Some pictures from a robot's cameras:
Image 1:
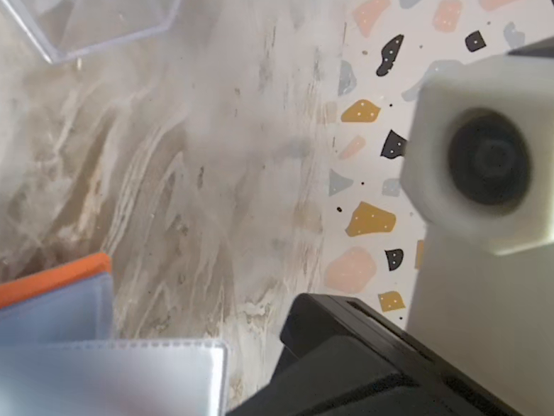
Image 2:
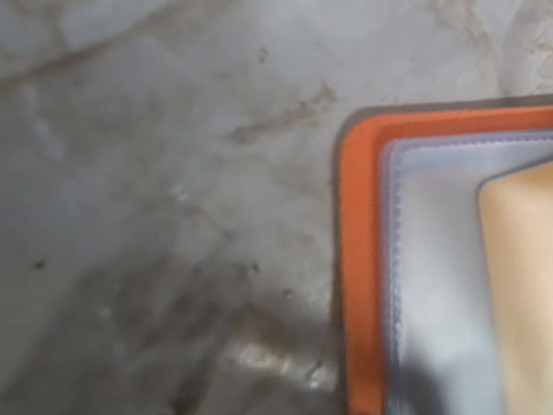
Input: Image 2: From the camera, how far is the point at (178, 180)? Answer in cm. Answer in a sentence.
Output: I'd say 8.2 centimetres.
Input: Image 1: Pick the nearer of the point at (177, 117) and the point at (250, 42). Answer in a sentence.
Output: It's the point at (177, 117).
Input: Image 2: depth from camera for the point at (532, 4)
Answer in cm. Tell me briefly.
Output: About 9.7 centimetres.
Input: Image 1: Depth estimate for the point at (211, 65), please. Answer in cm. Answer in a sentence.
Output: I'd estimate 22.4 centimetres.
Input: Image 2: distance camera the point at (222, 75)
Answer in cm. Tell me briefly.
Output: 8.1 centimetres, roughly.
